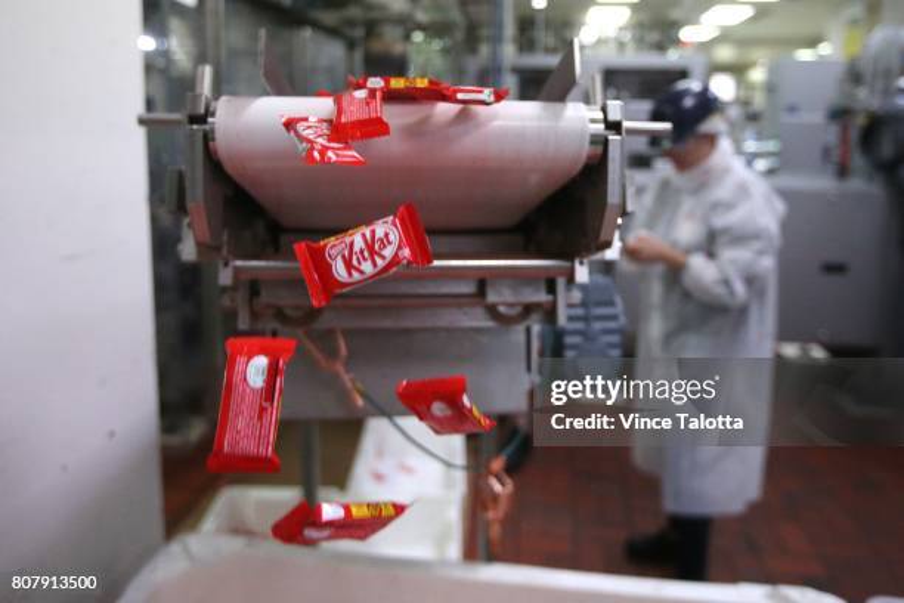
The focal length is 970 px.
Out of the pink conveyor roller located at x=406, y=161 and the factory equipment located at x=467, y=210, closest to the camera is the pink conveyor roller.
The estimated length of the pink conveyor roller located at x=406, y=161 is 29.1 centimeters.
